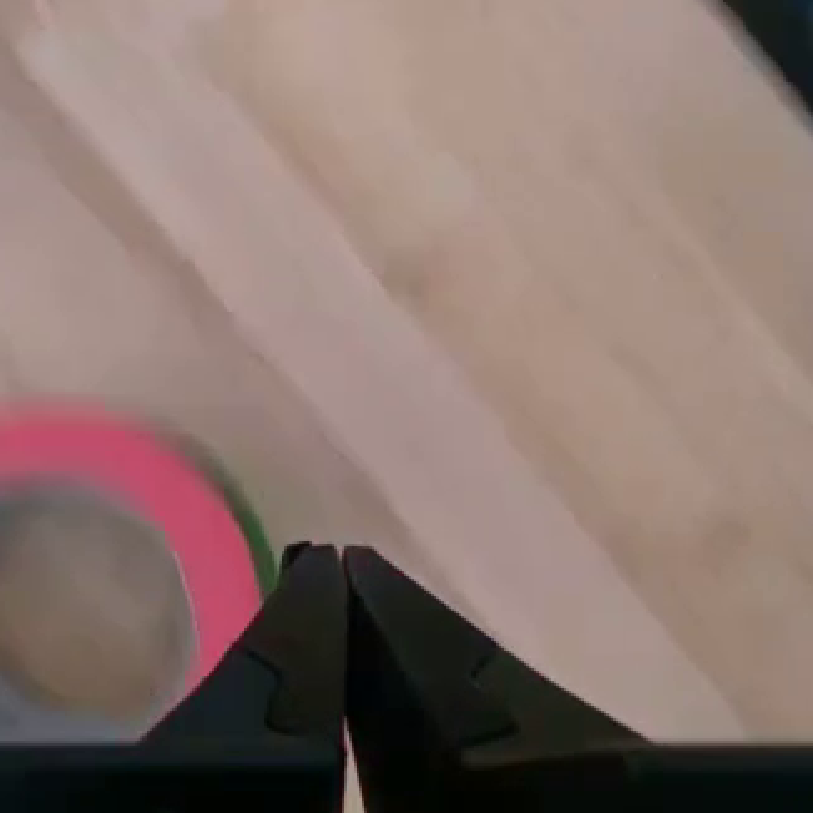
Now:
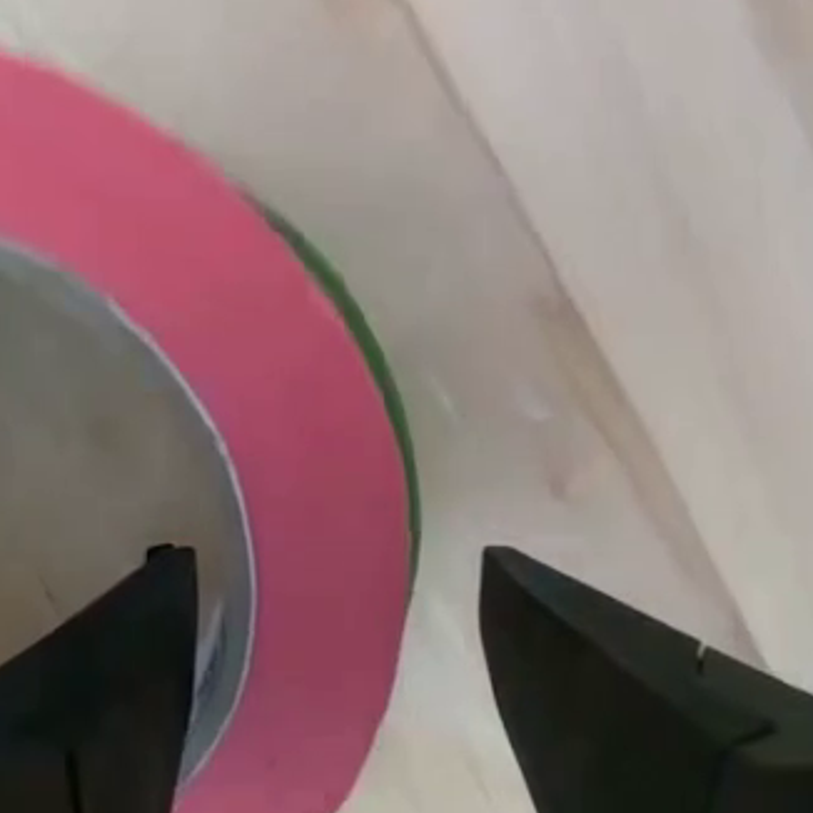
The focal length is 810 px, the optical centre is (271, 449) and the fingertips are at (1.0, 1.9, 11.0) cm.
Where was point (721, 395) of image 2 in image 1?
[457, 515]
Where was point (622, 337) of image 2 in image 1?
[395, 493]
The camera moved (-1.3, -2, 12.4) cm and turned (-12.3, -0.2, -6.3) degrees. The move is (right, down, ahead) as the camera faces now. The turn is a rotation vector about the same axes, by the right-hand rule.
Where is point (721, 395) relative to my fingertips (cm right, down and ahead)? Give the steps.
Same point in image 1: (457, 515)
Lens distortion: small
Without the rotation = (457, 515) rotated by (12.3, 0.2, 6.3) degrees = (462, 361)
Disparity in x = 462 - 721 = -259 px
Pixels from centre = 462 - 271 = 191 px
Depth = (focal length · move right - pixels from centre · move ahead) / disparity = (810 · (-1.3) - 191 · 12.4) / (-259) = (-1053 - 2368.4) / (-259) = -3421.4 / (-259) = 13.2 cm
Right of the camera = (x - centre x) · depth / focal length = (721 - 271) · 13.2 / 810 = 7.3 cm
Down from the camera = (y - centre y) · depth / focal length = (395 - 449) · 13.2 / 810 = -0.9 cm
From the fingertips = (right, down, depth) - fingertips = (7.3, -0.9, 13.2) - (1.0, 1.9, 11.0) = (6.3, -2.8, 2.2) cm
Would the fingertips close on that exact spot? no
